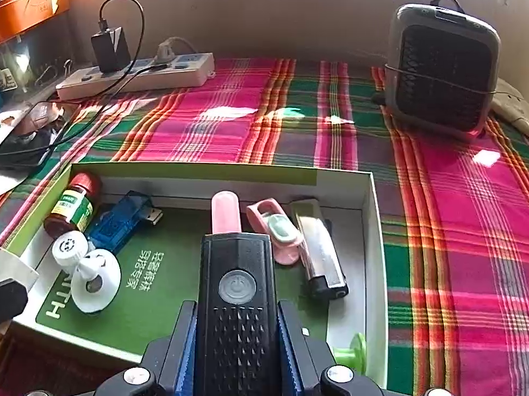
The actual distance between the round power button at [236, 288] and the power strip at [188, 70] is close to 38 cm.
